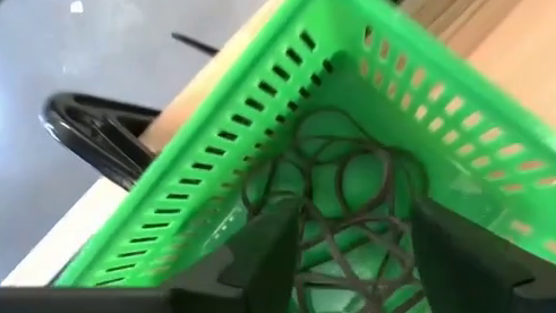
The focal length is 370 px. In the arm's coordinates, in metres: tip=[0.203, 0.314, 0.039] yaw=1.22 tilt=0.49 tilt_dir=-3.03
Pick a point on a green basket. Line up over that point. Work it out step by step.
Green basket: pixel (341, 55)
Where the gripper would land: (373, 206)
Error right in the picture ~ -0.010 m
Error up in the picture ~ 0.059 m
Picture right, in the arm's axes = (cos(yaw), sin(yaw)) = (cos(1.22), sin(1.22)) = (0.344, 0.939)
Picture up, in the arm's axes = (-sin(yaw), cos(yaw)) = (-0.939, 0.344)
Move = error right * picture right + error up * picture up = -0.010 * (0.344, 0.939) + 0.059 * (-0.939, 0.344) = (-0.059, 0.011) m
New position = tip + move = (0.203, 0.314) + (-0.059, 0.011) = (0.144, 0.325) m
Distance to move = sqrt((-0.059)**2 + 0.011**2) = 0.060 m
Lined up already (within 0.02 m)? 0.060 >= 0.02, so no
